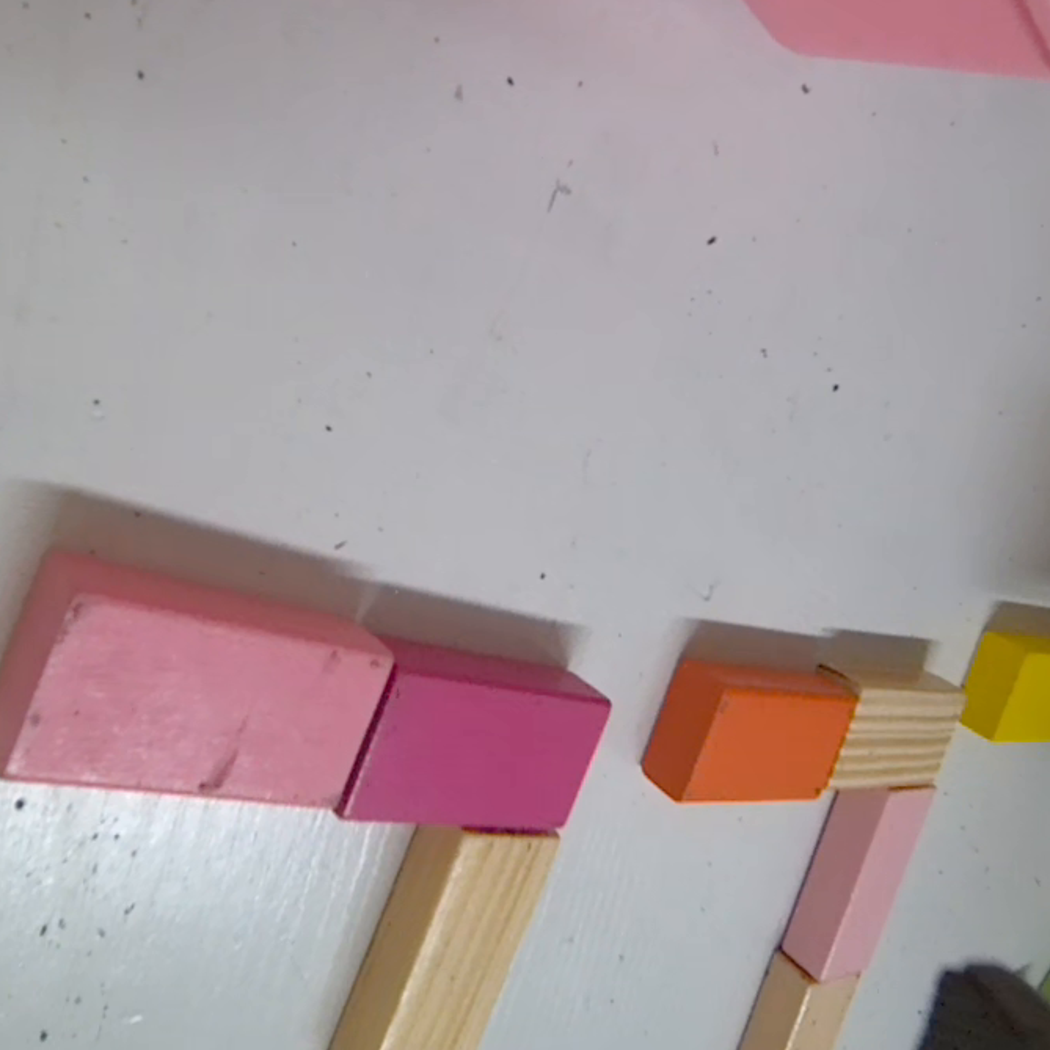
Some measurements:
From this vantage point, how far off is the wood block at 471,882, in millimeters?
Approx. 213 millimeters
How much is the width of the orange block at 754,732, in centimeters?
Approx. 3.3 centimeters
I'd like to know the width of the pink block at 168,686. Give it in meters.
Approx. 0.030 meters
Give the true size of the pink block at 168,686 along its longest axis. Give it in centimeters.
Approx. 6.1 centimeters
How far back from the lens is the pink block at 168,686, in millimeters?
Approx. 159 millimeters
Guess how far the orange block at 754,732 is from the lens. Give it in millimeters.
Approx. 255 millimeters
